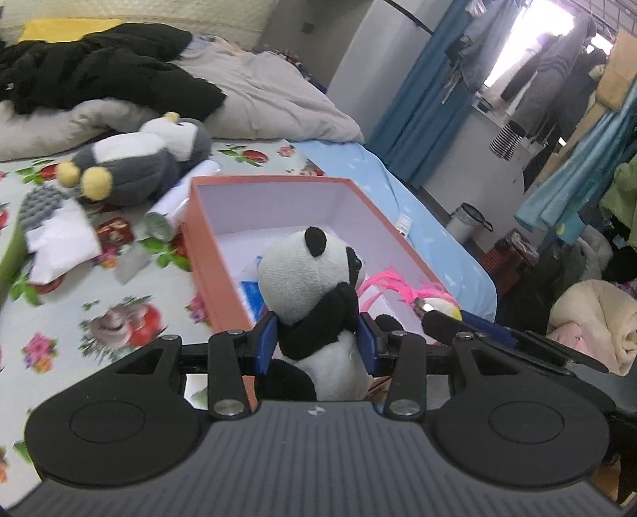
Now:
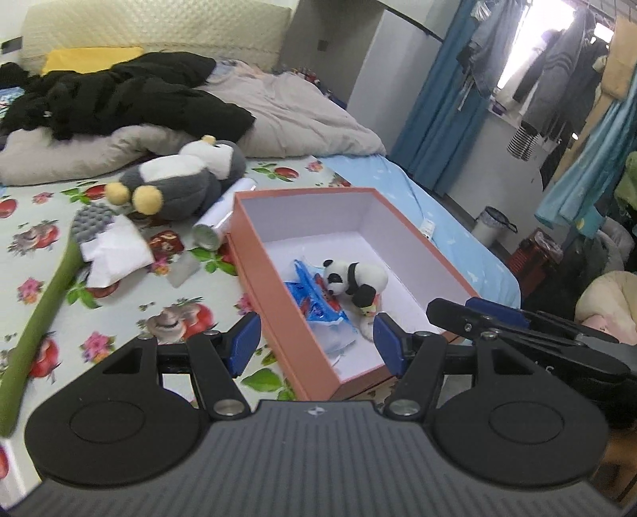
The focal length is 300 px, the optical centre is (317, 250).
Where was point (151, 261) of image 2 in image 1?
[98, 252]
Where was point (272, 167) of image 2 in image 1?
[240, 150]
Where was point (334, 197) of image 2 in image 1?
[304, 186]
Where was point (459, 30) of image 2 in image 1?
[451, 24]
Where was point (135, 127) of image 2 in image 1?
[98, 101]
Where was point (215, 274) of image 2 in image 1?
[167, 269]
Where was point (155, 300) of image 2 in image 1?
[100, 298]
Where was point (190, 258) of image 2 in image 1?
[140, 250]
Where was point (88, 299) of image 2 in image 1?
[31, 295]
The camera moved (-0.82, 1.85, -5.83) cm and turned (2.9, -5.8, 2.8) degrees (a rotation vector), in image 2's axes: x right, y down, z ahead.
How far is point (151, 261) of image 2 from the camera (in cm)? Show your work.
Match in image 1: (98, 252)
Lens distortion: too large to triangulate
Depth by eye ≈ 43.3 cm
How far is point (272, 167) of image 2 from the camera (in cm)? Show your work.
Match in image 1: (240, 150)
Lens distortion: too large to triangulate
Depth by eye ≈ 81.3 cm
